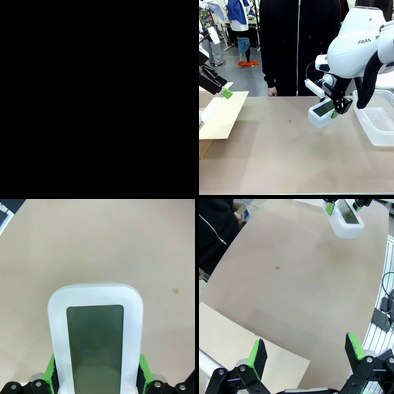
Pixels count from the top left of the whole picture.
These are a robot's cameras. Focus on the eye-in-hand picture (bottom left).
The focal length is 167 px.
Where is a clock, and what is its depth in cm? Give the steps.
Pixel: (95, 345)
Endpoints: (53, 349), (139, 350)
Apparent size = √((139 − 53)² + (350 − 349)²) = 86 px
Real size ≈ 6.1 cm
Distance = focal length × real size / apparent size = 167 × 6.1 / 86 = 11.8 cm
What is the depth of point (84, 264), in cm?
29.4
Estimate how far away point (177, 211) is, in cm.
28.0
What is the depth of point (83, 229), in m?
0.275
